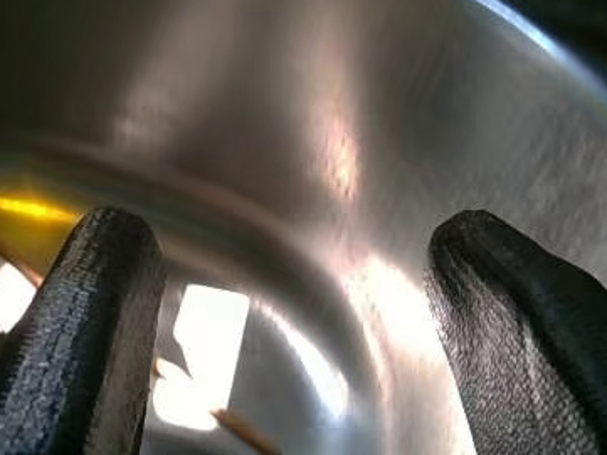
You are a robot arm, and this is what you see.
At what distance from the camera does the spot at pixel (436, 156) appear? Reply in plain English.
Approximately 10.7 inches.
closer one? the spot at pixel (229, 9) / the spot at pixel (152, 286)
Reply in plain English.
The spot at pixel (152, 286) is nearer.
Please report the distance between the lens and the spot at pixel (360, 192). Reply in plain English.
Roughly 12.3 inches.
